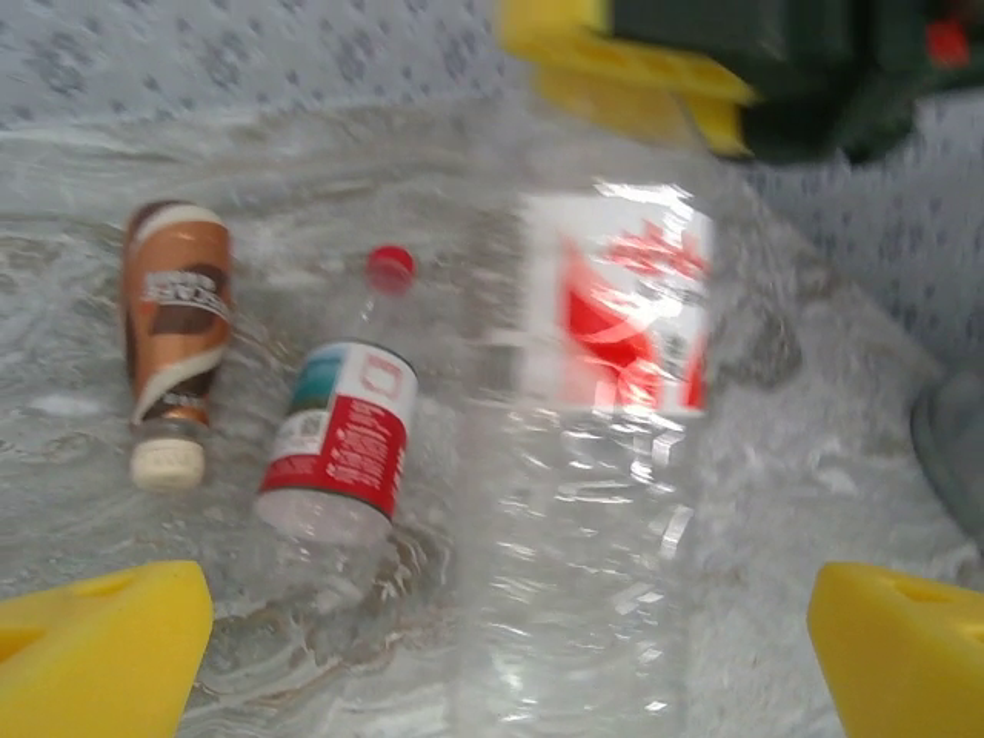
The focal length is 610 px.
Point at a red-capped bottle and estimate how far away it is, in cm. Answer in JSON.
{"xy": [343, 446], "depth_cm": 28.8}
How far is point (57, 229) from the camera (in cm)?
39.2
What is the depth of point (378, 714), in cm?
27.7
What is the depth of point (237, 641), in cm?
27.9
